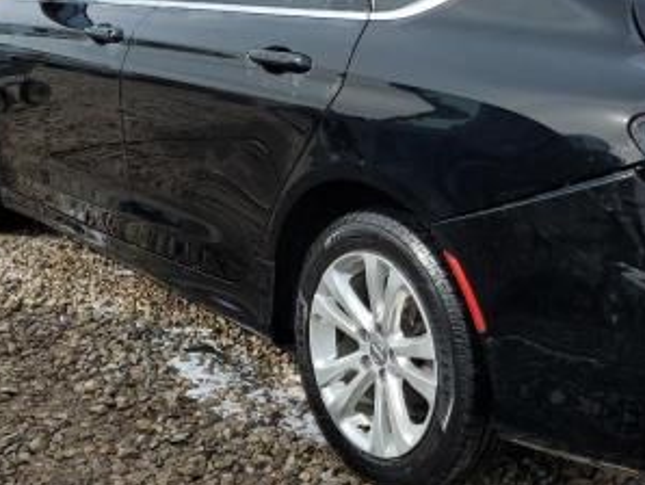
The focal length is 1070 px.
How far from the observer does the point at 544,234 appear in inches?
85.3

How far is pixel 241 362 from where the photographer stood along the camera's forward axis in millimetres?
3553

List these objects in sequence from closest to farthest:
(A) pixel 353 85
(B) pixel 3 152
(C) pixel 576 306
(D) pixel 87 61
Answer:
(C) pixel 576 306
(A) pixel 353 85
(D) pixel 87 61
(B) pixel 3 152

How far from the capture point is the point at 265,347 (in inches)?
144

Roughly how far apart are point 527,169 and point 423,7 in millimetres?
581

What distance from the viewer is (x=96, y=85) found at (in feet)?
12.2

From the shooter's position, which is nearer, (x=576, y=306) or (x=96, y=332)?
(x=576, y=306)

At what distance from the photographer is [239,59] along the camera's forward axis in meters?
3.01

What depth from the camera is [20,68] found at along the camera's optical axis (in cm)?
427

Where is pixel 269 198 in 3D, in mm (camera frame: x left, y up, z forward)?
(140, 121, 2933)

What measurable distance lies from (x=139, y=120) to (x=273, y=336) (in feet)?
2.89

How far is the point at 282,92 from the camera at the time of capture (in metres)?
2.84

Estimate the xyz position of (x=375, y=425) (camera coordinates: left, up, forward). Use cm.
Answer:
(-13, -46, 271)

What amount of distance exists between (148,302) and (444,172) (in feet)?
6.46

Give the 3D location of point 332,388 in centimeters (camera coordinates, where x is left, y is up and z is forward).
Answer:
(-3, -38, 284)

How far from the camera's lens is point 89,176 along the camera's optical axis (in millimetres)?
3862

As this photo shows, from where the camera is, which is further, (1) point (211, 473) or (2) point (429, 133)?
(1) point (211, 473)

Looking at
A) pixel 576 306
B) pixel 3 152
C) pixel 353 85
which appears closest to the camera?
pixel 576 306

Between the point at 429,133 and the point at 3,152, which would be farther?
the point at 3,152

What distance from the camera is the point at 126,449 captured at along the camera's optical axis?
9.97 ft

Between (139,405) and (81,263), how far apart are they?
1341 millimetres

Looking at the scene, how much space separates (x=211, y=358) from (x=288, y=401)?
16.4 inches

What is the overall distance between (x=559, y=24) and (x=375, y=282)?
0.78 metres
